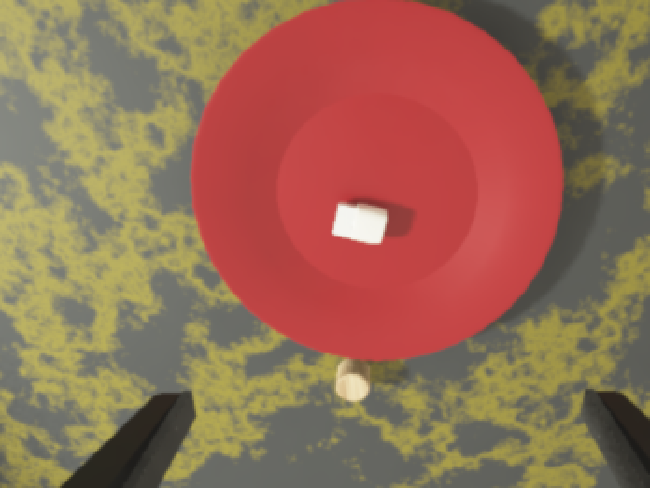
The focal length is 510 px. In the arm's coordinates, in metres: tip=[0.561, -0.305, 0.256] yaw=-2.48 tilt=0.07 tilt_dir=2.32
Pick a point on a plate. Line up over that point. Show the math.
Plate: at (393, 148)
Going straight down, the gripper lands at: (384, 147)
Offset right in the image: about 0.006 m
Offset up in the image: about -0.001 m
Image right, in the arm's axes = (cos(yaw), sin(yaw)) = (cos(-2.48), sin(-2.48)) = (-0.789, -0.614)
Image up, in the arm's axes = (-sin(yaw), cos(yaw)) = (0.614, -0.789)
Move = offset right * image right + offset up * image up = 0.006 * (-0.789, -0.614) + (-0.001) * (0.614, -0.789) = (-0.005, -0.003) m
Target = tip + move = (0.561, -0.305) + (-0.005, -0.003) = (0.556, -0.308) m
Distance to move = sqrt((-0.005)^2 + (-0.003)^2) = 0.006 m
Lined up already (within 0.02 m)? 0.006 < 0.02, so yes
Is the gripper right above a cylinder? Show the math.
Cylinder: at (353, 378)
Going straight down, the gripper lands at: (384, 147)
Offset right in the image: about -0.023 m
Offset up in the image: about -0.160 m
Image right, in the arm's axes = (cos(yaw), sin(yaw)) = (cos(-2.48), sin(-2.48)) = (-0.789, -0.614)
Image up, in the arm's axes = (-sin(yaw), cos(yaw)) = (0.614, -0.789)
Move = offset right * image right + offset up * image up = -0.023 * (-0.789, -0.614) + (-0.160) * (0.614, -0.789) = (-0.080, 0.140) m
Target = tip + move = (0.561, -0.305) + (-0.080, 0.140) = (0.481, -0.165) m
Distance to move = sqrt((-0.080)^2 + 0.140^2) = 0.161 m
Lined up (within 0.02 m)? 0.161 >= 0.02, so no
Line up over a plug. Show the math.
Plug: at (361, 223)
Going straight down, the gripper lands at: (384, 147)
Offset right in the image: about -0.015 m
Offset up in the image: about -0.043 m
Image right, in the arm's axes = (cos(yaw), sin(yaw)) = (cos(-2.48), sin(-2.48)) = (-0.789, -0.614)
Image up, in the arm's axes = (-sin(yaw), cos(yaw)) = (0.614, -0.789)
Move = offset right * image right + offset up * image up = -0.015 * (-0.789, -0.614) + (-0.043) * (0.614, -0.789) = (-0.015, 0.043) m
Target = tip + move = (0.561, -0.305) + (-0.015, 0.043) = (0.546, -0.262) m
Distance to move = sqrt((-0.015)^2 + 0.043^2) = 0.046 m
Lined up already (within 0.02 m)? 0.046 >= 0.02, so no
